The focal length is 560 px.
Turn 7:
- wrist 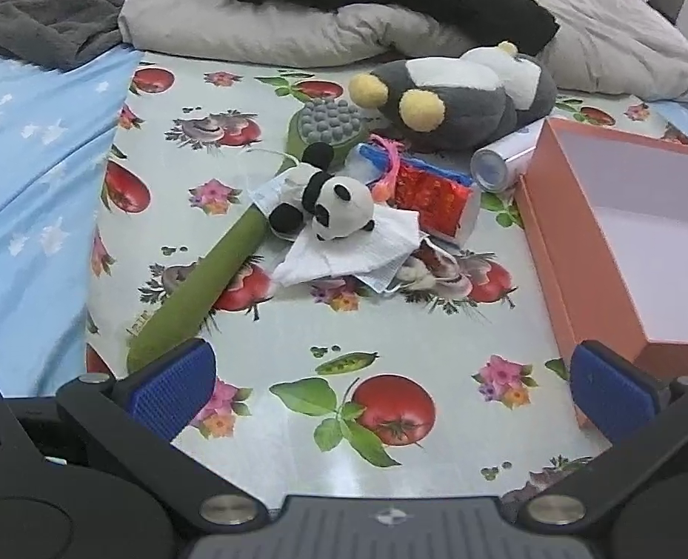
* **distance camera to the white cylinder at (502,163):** 646 mm.
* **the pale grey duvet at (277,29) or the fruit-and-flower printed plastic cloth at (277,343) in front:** The fruit-and-flower printed plastic cloth.
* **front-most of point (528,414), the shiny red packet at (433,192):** Point (528,414).
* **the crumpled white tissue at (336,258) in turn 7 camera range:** 527 mm.
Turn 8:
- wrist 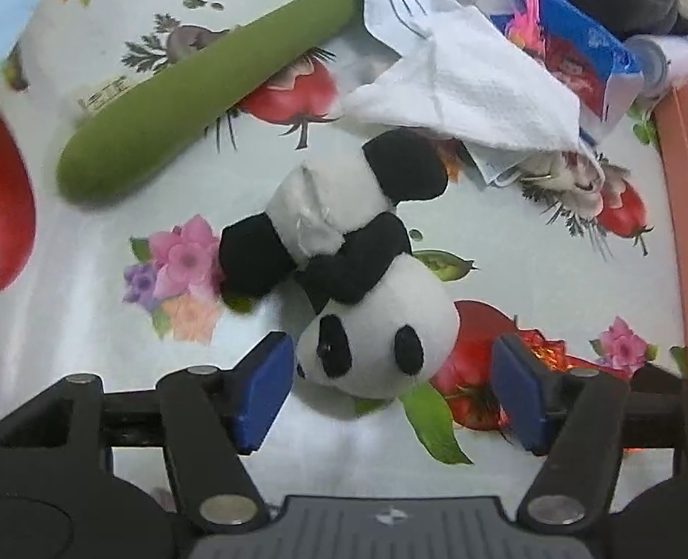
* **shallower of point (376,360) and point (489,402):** Point (376,360).
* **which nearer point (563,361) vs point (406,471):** Point (406,471).
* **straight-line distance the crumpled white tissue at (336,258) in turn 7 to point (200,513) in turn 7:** 468 mm.
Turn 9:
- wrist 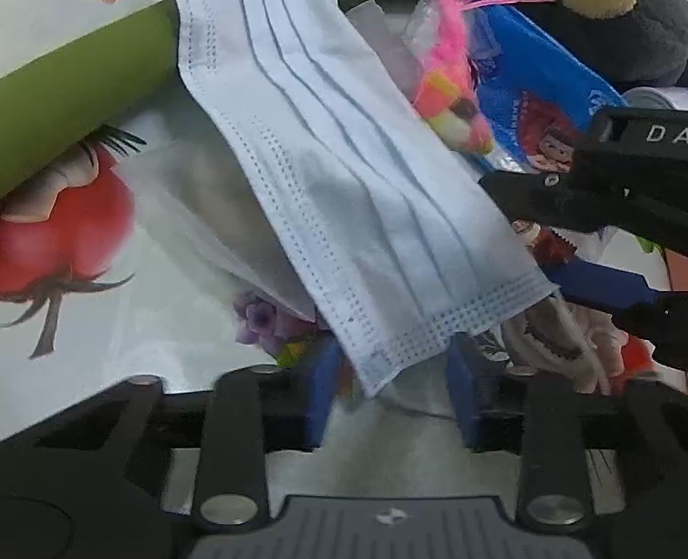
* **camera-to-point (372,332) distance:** 170 mm.
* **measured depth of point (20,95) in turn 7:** 681 mm.
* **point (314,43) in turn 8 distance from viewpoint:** 307 mm.
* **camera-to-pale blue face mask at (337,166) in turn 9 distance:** 173 mm.
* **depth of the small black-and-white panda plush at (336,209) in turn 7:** 507 mm.
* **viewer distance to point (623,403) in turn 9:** 86 mm.
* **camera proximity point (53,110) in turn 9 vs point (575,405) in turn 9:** Point (575,405) in turn 9.
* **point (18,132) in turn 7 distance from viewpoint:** 623 mm.
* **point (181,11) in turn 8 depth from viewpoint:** 294 mm.
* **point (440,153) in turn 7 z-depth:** 722 mm.
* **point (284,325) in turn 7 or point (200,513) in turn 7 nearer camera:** Point (200,513) in turn 7.
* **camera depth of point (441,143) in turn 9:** 196 mm.
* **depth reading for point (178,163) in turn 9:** 182 mm.
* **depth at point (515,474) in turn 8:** 251 mm.
